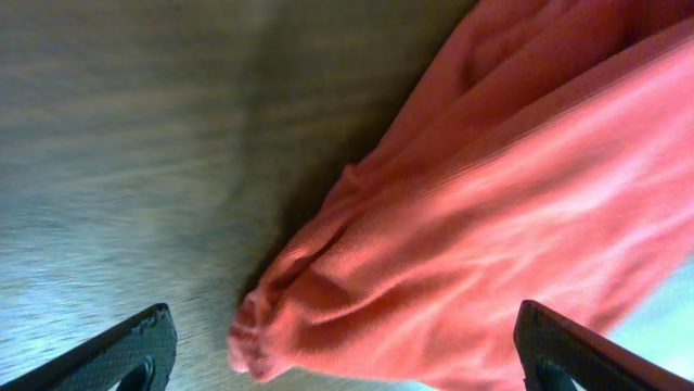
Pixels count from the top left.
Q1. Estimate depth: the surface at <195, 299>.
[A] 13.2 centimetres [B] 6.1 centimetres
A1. [A]

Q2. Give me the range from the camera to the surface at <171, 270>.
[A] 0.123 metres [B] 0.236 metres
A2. [A]

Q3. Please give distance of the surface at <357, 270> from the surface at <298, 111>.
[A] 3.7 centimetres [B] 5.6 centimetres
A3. [B]

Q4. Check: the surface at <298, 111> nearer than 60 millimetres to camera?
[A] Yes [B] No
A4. [B]

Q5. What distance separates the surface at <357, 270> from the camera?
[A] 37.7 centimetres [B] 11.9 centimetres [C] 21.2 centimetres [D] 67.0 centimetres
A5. [B]

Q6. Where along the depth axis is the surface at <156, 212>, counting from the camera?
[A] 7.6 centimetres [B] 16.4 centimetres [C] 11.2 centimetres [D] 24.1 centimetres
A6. [C]

